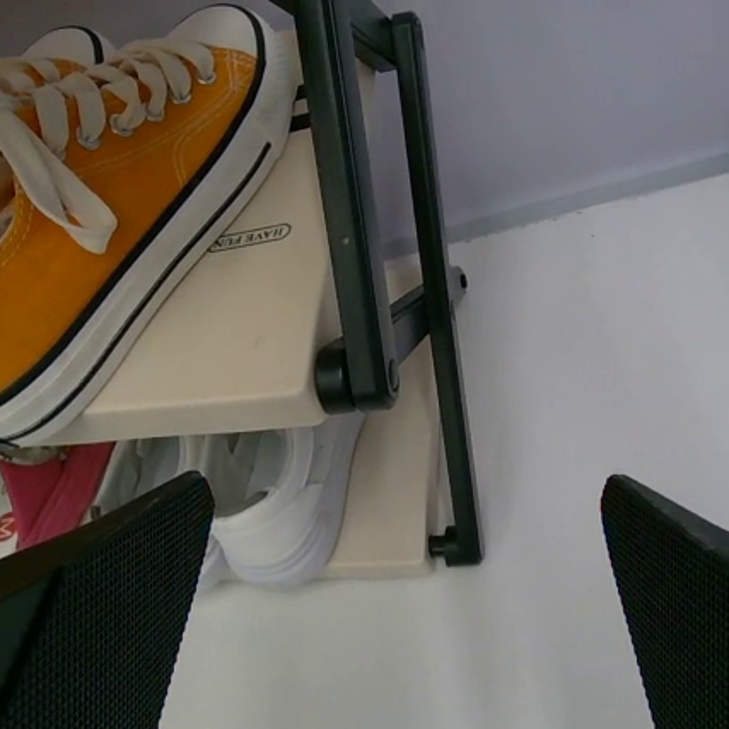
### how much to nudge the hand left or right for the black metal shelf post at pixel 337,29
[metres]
left: 0.023 m

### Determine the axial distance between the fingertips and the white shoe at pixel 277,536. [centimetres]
approx. 10.6 cm

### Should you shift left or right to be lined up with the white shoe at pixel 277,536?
left

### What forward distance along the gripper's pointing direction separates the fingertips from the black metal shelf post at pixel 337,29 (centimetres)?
approx. 15.2 cm

